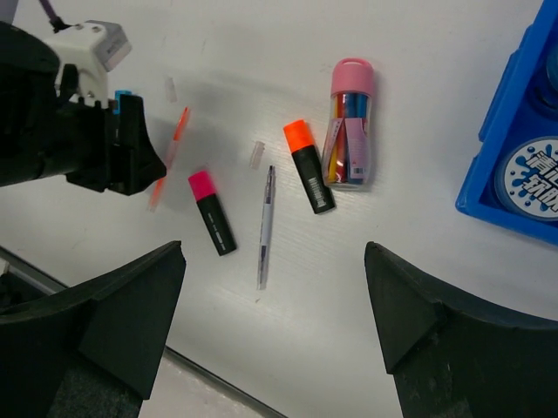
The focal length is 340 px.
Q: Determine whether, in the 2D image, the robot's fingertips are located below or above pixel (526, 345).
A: above
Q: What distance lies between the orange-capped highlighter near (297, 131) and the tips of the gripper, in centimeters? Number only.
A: 25.1
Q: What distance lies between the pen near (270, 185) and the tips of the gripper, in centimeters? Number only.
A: 25.3
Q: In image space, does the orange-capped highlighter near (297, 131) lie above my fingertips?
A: yes
